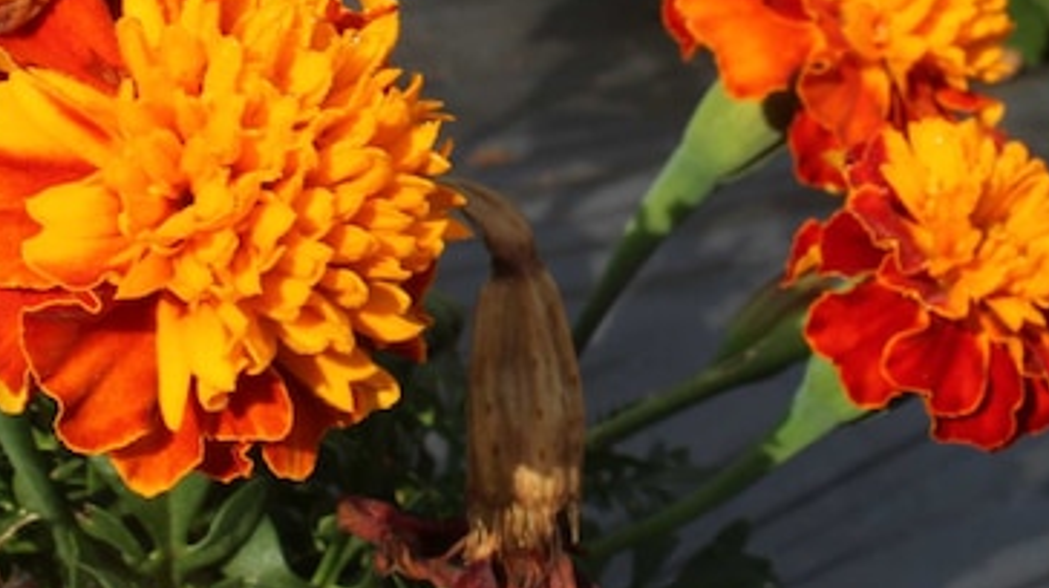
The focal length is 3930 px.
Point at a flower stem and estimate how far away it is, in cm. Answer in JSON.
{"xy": [750, 465], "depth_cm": 38.4}
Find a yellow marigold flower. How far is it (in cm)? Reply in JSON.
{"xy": [191, 214], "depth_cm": 32.7}
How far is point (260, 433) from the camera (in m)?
0.33
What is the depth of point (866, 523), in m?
0.48
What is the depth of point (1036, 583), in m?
0.47
